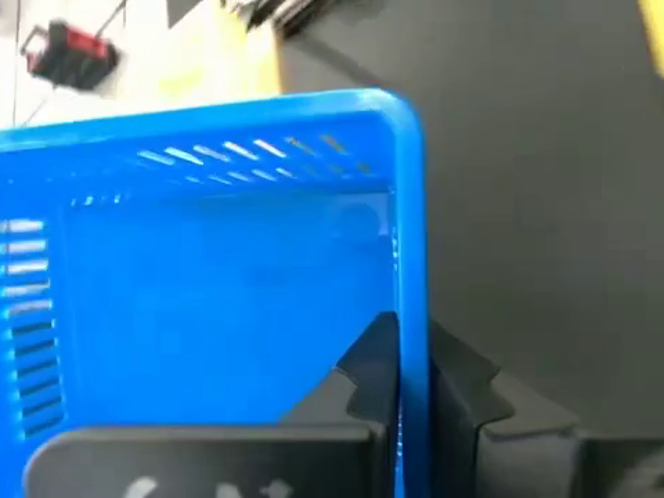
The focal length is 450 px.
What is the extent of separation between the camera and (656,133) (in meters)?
0.31

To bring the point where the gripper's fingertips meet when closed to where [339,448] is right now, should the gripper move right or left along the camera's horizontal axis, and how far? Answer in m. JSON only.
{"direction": "left", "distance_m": 0.017}

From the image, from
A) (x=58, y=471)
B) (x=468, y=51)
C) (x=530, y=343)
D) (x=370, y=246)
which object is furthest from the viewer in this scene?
(x=468, y=51)

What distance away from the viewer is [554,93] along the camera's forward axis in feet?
1.20

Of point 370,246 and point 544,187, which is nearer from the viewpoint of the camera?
point 370,246

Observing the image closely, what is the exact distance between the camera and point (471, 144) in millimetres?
415

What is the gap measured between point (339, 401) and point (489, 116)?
15.67 inches

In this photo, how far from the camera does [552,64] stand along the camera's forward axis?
36.9 cm

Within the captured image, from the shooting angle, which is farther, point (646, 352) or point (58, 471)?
point (646, 352)

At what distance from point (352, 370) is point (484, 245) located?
1.150ft

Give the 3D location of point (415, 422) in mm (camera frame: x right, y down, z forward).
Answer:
(15, 31, 78)

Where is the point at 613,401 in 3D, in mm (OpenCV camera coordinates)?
(210, 114, 317)

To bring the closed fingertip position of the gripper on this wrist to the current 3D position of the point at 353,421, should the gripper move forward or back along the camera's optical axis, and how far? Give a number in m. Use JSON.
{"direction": "back", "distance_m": 0.051}

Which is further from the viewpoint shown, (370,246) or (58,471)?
(370,246)

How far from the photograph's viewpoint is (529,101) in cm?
38.0

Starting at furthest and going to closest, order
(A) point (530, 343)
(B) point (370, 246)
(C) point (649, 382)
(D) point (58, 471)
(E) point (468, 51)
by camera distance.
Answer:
(E) point (468, 51) > (A) point (530, 343) > (C) point (649, 382) > (B) point (370, 246) > (D) point (58, 471)

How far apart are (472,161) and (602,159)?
0.11 meters

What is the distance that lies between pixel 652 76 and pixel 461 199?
174 millimetres

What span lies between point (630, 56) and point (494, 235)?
0.568 feet

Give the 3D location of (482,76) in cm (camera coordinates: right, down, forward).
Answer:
(14.2, -16.2, 41.4)

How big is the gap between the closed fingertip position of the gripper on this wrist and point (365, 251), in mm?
68

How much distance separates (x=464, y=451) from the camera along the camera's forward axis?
6.2cm

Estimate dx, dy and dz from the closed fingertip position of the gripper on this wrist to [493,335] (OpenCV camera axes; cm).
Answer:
(12.4, 5.6, 27.6)

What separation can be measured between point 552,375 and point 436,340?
0.32 m

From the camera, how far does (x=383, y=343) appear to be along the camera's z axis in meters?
0.09

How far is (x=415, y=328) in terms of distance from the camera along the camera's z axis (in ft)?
0.26

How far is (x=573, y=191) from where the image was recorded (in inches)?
13.77
